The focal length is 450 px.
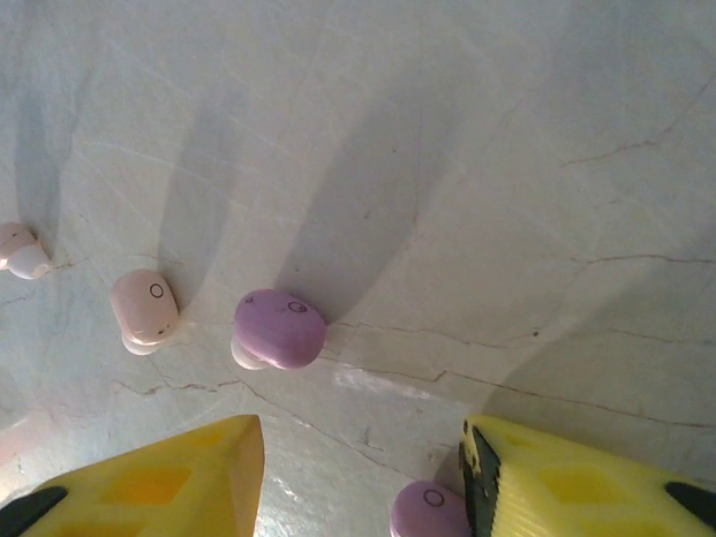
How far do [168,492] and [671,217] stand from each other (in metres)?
0.087

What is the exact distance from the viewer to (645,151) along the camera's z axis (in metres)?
0.065

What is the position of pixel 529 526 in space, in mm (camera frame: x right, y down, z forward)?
(23, 35, 60)

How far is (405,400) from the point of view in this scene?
0.323 ft

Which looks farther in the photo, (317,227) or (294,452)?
(294,452)

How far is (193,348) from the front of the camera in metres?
0.133

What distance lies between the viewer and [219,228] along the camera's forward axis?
11.4 cm

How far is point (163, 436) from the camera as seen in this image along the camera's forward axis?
15.6 centimetres

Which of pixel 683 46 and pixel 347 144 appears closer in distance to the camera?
pixel 683 46

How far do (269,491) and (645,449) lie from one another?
0.328 ft

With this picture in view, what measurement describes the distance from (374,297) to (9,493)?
29.9 cm

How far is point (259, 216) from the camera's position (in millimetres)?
106

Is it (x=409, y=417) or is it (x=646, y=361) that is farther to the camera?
(x=409, y=417)

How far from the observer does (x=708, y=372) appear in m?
0.068

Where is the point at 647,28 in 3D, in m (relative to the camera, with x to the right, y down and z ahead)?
(0.039, -0.033, 0.061)

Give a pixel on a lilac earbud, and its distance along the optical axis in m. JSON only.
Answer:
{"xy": [280, 328], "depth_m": 0.095}

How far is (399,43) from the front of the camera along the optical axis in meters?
0.079

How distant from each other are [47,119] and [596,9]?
0.504 ft
